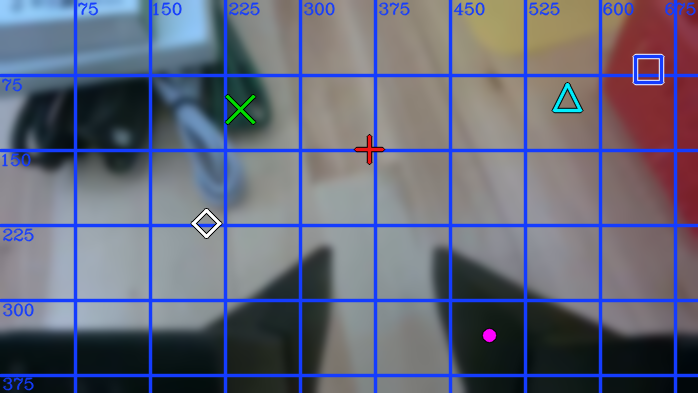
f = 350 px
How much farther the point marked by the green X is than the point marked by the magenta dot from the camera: 11 centimetres.
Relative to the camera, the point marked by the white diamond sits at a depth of 17 centimetres.
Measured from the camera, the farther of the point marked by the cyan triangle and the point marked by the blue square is the point marked by the cyan triangle.
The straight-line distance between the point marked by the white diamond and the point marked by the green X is 6 centimetres.
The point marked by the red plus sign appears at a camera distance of 17 centimetres.
